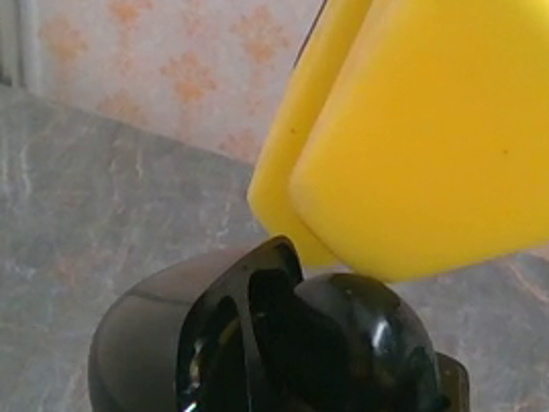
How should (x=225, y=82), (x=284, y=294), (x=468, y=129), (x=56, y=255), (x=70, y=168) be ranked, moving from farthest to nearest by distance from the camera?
(x=225, y=82) → (x=70, y=168) → (x=56, y=255) → (x=284, y=294) → (x=468, y=129)

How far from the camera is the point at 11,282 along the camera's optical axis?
0.559m

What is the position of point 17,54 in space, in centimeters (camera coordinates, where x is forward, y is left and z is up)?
(83.3, 25.7, 15.3)

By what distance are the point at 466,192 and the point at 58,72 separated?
0.820 m

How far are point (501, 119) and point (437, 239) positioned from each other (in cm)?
1.4

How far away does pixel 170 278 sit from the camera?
82mm

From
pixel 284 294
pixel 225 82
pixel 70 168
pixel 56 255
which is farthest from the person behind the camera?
pixel 225 82

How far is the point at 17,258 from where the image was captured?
58.3cm

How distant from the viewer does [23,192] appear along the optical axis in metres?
0.650

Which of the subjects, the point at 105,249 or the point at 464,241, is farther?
the point at 105,249

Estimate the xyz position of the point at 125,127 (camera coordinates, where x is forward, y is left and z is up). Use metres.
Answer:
(0.755, 0.136, 0.072)

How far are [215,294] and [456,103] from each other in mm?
29

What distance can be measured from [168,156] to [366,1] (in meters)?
0.611

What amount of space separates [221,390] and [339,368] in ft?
0.050

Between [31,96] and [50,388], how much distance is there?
0.378 m

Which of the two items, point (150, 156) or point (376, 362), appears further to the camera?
point (150, 156)

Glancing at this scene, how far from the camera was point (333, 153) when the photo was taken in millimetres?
78

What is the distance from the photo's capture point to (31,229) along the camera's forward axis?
61.3 cm

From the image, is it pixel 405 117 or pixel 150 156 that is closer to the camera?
pixel 405 117

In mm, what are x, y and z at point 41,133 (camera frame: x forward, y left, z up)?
(730, 205, 64)

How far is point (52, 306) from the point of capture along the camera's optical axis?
54.4 cm

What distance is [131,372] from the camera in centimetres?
7.2

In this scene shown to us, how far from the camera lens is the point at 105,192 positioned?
663 millimetres
